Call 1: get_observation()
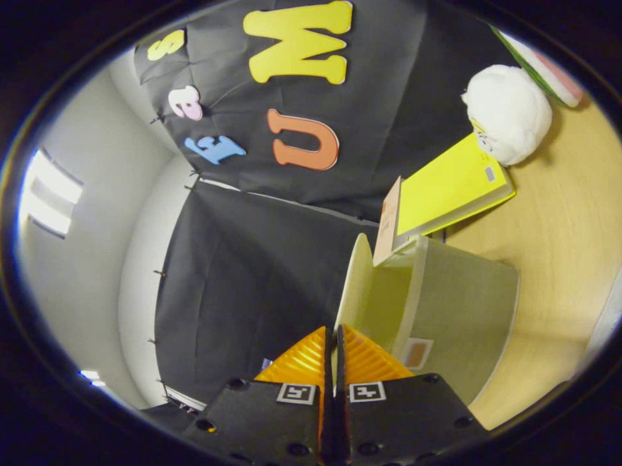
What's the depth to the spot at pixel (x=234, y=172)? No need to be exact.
Approx. 105 cm
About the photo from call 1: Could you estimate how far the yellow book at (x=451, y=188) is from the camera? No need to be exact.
Approx. 32 cm
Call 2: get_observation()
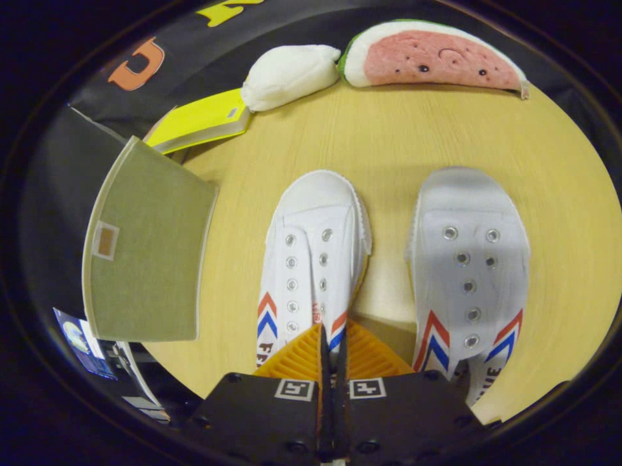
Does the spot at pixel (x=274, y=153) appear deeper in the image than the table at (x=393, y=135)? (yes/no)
Yes
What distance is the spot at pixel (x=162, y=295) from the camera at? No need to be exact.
Approx. 20 cm
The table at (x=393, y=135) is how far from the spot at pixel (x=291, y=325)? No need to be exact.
Approx. 24 cm
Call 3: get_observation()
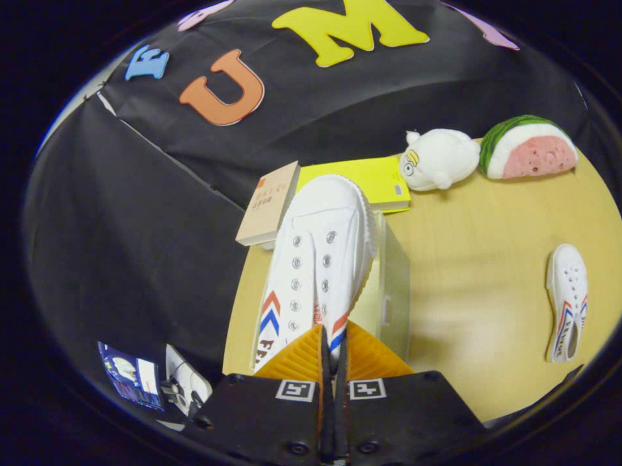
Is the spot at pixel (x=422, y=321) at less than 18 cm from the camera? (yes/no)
No
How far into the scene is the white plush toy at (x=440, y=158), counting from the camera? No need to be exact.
Approx. 33 cm
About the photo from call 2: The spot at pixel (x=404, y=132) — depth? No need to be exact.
Approx. 19 cm
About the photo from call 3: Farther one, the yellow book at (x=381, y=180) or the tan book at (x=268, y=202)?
The tan book
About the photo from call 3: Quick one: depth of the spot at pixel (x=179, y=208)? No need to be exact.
Approx. 78 cm
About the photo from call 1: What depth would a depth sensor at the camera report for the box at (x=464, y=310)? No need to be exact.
Approx. 15 cm
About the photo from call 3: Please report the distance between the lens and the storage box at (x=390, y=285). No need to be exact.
Approx. 23 cm
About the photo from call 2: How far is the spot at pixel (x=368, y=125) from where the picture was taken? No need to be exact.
Approx. 22 cm
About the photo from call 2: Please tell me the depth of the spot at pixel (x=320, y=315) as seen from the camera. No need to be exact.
Approx. 13 cm
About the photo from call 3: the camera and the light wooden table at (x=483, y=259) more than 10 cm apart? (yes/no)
Yes
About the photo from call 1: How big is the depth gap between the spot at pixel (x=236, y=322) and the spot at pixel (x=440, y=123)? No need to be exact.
Approx. 60 cm
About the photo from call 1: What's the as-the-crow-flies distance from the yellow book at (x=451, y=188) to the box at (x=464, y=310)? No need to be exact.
Approx. 28 cm
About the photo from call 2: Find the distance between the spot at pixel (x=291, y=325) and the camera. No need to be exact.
Approx. 13 cm
